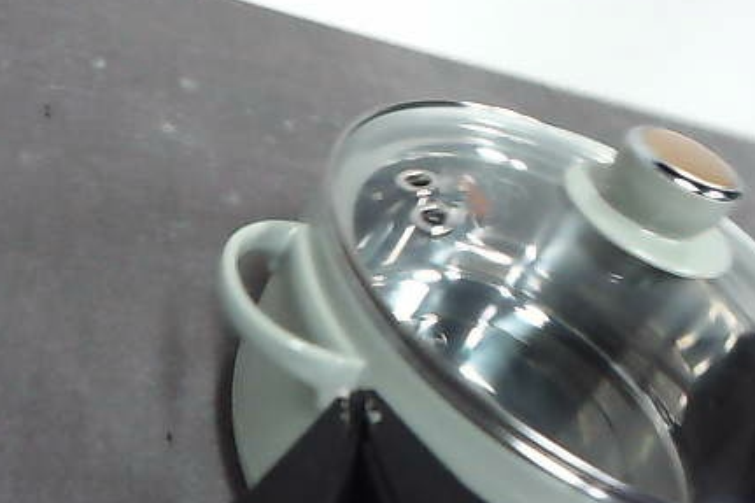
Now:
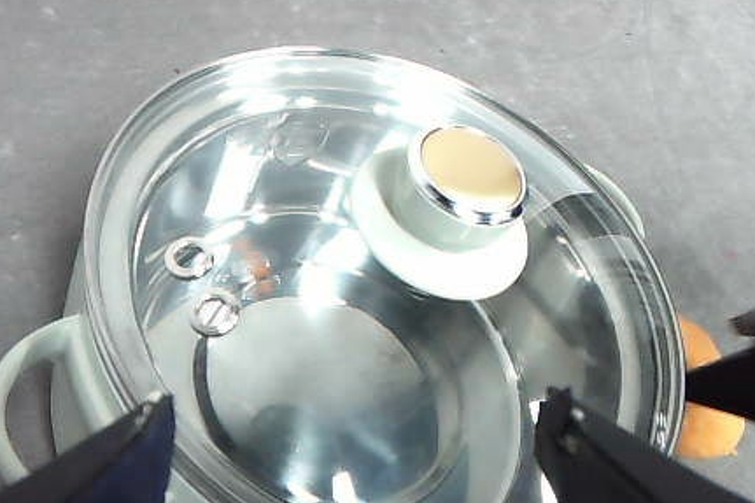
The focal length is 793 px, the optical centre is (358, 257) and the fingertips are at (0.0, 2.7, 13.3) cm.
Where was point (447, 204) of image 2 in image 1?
[669, 173]
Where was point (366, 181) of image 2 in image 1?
[583, 178]
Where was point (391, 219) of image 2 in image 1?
[607, 206]
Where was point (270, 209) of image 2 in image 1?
[462, 272]
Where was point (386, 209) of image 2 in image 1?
[602, 199]
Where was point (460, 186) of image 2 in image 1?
[680, 168]
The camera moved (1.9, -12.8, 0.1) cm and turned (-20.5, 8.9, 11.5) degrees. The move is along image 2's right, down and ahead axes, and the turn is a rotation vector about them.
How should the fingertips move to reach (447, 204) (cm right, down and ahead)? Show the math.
In image 1: (669, 173)
Lens distortion: small
Corrected for the turn = (669, 173) rotated by (20.5, -8.9, -11.5) degrees = (508, -181)
Shift in y = -181 − 204 = -385 px
Pixels from centre = -181 − 257 = -438 px
Depth = (focal length × move down − pixels from centre × move ahead) / shift = (793 × (-12.8) − (-438) × 0.1) / (-385) = (-10150.4 − (-43.8)) / (-385) = -10106.6 / (-385) = 26.3 cm
Right of the camera = (x − centre x) × depth / focal length = (447 − 358) × 26.3 / 793 = 3.0 cm
Down from the camera = (y − centre y) × depth / focal length = (204 − 257) × 26.3 / 793 = -1.8 cm
Offset = (right, down, depth) − fingertips = (3.0, -1.8, 26.3) − (0.0, 2.7, 13.3) = (3.0, -4.5, 13.0) cm
Would the fingertips close on that exact spot? no
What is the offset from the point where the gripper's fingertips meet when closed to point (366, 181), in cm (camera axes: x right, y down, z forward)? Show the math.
In image 1: (583, 178)
Lens distortion: small
Corrected for the turn = (583, 178) rotated by (20.5, -8.9, -11.5) degrees = (420, -161)
Shift in y = -161 − 181 = -342 px
Pixels from centre = -161 − 257 = -418 px
Depth = (focal length × move down − pixels from centre × move ahead) / shift = (793 × (-12.8) − (-418) × 0.1) / (-342) = (-10150.4 − (-41.8)) / (-342) = -10108.6 / (-342) = 29.6 cm
Right of the camera = (x − centre x) × depth / focal length = (366 − 358) × 29.6 / 793 = 0.3 cm
Down from the camera = (y − centre y) × depth / focal length = (181 − 257) × 29.6 / 793 = -2.8 cm
Offset = (right, down, depth) − fingertips = (0.3, -2.8, 29.6) − (0.0, 2.7, 13.3) = (0.3, -5.5, 16.3) cm
Would the fingertips close on that exact spot? no
